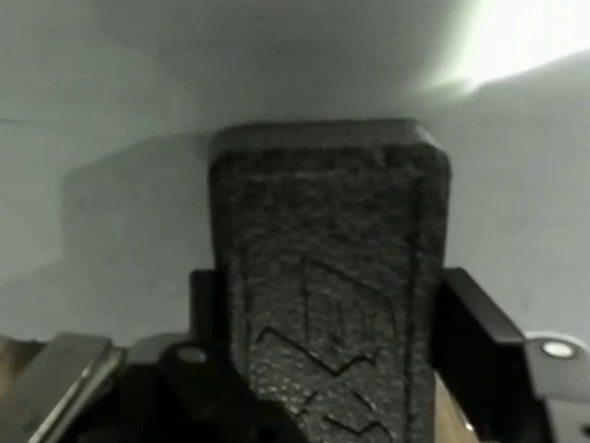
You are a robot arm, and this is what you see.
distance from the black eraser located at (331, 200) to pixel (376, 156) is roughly 0.5 in
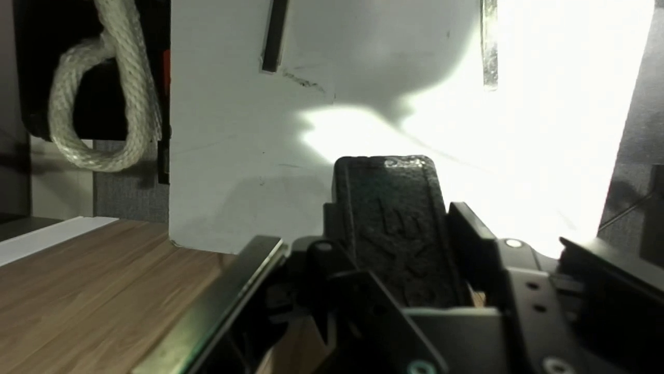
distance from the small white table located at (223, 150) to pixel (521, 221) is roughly 8.2 in
